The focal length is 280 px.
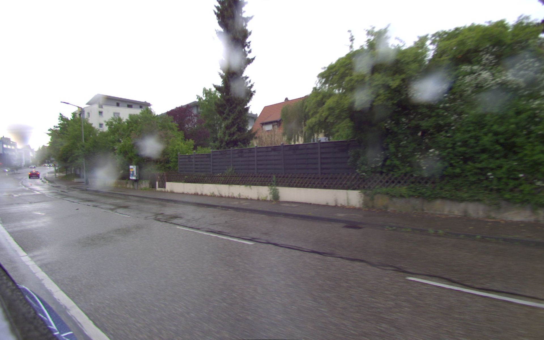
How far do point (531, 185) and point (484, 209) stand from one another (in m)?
1.12

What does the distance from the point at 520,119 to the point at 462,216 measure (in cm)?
272

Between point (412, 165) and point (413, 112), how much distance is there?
5.57ft

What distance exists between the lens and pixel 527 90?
7422mm

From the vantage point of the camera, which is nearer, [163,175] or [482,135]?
[482,135]

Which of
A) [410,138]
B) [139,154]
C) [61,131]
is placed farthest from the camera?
[61,131]

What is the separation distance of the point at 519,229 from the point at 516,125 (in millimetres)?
2516

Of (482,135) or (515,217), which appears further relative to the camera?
(482,135)

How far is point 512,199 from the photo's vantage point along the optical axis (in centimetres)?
713

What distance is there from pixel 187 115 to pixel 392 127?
31.0m

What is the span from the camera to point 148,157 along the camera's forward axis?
21.6m

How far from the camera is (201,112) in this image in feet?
149

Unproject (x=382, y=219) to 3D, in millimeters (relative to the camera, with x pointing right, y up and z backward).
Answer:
(3525, -1504, -8661)

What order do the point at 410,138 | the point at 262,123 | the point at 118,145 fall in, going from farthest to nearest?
the point at 262,123 → the point at 118,145 → the point at 410,138

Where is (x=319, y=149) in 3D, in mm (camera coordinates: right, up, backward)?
(2114, 768, -11627)

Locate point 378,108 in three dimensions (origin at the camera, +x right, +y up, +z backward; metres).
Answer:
(3.65, 1.96, -9.35)

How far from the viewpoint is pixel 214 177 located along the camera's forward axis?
15257mm

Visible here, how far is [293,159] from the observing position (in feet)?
41.1

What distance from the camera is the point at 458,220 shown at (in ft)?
25.3

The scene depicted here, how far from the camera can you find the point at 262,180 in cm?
1288

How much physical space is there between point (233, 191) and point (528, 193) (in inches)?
429

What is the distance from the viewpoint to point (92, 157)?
2972 cm

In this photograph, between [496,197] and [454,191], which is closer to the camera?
[496,197]
